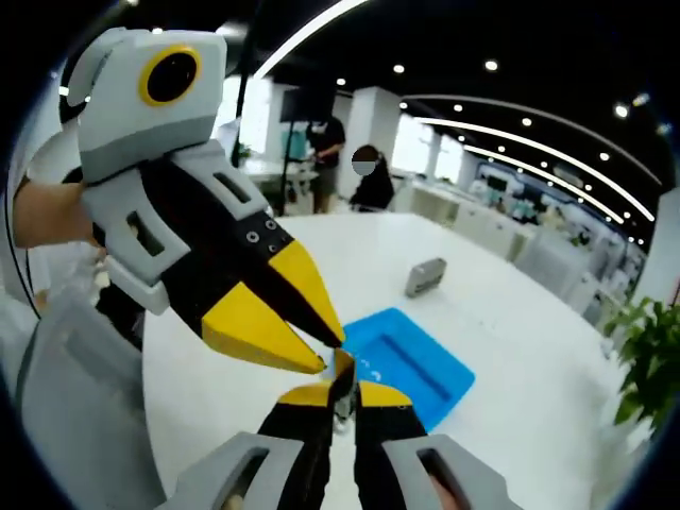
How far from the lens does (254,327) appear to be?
2.76 inches

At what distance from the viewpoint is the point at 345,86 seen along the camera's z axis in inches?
120.44

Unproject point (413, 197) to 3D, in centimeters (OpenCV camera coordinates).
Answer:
(101.5, -105.7, 300.0)

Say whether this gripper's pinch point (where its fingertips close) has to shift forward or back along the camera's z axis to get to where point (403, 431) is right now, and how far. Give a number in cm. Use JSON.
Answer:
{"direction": "back", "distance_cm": 6.7}

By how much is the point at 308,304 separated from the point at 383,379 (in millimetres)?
245

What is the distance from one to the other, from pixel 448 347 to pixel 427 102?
15.178ft

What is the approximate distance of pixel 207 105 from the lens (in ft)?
0.24

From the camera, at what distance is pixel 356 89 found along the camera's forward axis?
2.98 metres

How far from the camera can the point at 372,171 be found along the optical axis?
1710 mm

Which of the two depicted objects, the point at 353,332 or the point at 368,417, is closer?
the point at 368,417

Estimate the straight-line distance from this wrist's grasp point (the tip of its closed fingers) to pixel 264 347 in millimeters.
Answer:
73

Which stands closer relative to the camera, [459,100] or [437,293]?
[437,293]

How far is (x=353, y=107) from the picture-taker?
3.15 m

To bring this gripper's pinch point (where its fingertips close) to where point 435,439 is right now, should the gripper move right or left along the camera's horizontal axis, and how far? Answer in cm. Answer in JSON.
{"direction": "right", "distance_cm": 2.4}

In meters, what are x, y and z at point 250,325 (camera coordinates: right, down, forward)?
(-0.031, 0.019, 0.070)

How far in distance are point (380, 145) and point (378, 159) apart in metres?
2.05

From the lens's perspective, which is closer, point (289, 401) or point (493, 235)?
point (289, 401)

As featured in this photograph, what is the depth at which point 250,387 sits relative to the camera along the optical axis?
9.26 inches

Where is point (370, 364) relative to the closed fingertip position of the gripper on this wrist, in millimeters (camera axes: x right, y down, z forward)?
(34, 73, 174)

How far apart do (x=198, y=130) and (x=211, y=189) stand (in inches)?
1.55

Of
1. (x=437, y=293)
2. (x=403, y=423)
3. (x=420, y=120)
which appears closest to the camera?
(x=403, y=423)

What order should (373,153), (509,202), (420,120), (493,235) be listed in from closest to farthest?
(373,153)
(493,235)
(509,202)
(420,120)

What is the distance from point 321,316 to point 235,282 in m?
0.04

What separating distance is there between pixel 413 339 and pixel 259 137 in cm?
397.5

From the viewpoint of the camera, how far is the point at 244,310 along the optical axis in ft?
0.23

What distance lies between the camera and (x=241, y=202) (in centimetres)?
9.4

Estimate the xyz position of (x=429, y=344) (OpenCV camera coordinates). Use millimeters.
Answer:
(122, 105, 288)
